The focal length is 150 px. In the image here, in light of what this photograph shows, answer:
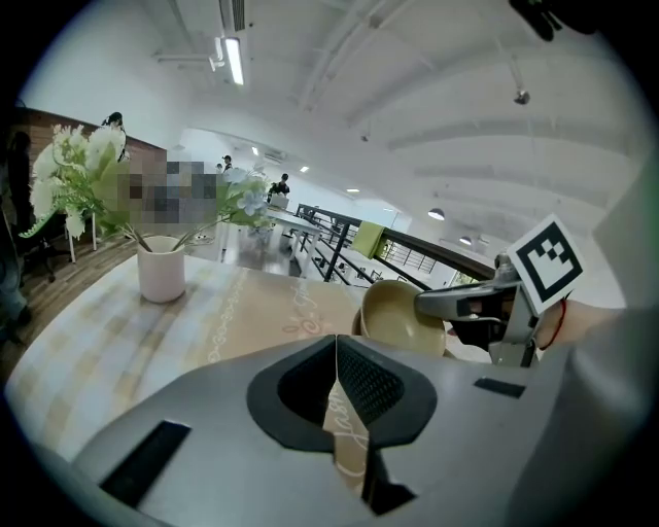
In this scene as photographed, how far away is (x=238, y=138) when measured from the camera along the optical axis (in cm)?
234.3

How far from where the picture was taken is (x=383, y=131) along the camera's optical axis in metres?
2.575

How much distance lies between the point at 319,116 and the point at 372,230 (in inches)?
119.85

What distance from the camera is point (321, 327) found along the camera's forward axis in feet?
0.960

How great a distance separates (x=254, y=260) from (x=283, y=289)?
1.855 meters

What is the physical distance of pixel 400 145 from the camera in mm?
2775

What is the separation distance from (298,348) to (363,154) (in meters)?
3.902

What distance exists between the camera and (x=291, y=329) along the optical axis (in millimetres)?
260

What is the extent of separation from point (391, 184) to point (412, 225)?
4.780ft

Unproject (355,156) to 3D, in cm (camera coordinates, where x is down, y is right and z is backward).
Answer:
(-229.9, 58.4, -303.3)

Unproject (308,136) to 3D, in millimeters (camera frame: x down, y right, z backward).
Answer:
(-2522, -419, -2636)

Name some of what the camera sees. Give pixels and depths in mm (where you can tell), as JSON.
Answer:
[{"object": "tilted tan bowl", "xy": [393, 315], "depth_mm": 192}, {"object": "checked tablecloth", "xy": [93, 339]}, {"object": "white vase", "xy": [161, 271]}]

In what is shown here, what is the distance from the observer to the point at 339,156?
2979mm

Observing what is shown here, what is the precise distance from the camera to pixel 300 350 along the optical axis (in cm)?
8.0

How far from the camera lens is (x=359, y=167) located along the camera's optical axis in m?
3.162

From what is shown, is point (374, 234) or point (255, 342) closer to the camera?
point (255, 342)

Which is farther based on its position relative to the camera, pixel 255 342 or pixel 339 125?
pixel 339 125

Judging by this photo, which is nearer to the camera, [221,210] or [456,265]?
[221,210]
